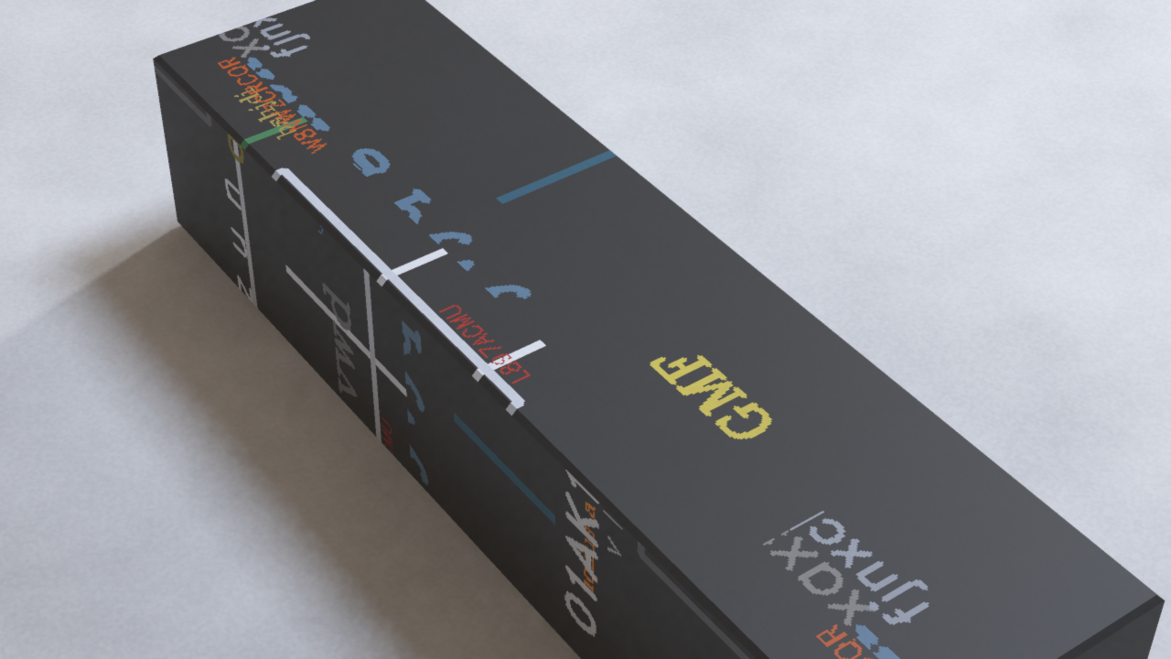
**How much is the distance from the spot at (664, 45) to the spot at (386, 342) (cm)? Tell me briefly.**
12.4 centimetres or so.

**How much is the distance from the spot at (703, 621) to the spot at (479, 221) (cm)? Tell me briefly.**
7.8 centimetres or so.

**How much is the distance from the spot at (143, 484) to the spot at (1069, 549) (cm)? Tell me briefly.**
13.5 centimetres or so.

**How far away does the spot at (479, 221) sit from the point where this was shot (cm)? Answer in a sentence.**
The depth is 29.1 centimetres.

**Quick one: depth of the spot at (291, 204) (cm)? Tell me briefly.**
Approximately 29.7 centimetres.

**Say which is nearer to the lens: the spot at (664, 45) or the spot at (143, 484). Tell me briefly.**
Should be the spot at (143, 484).

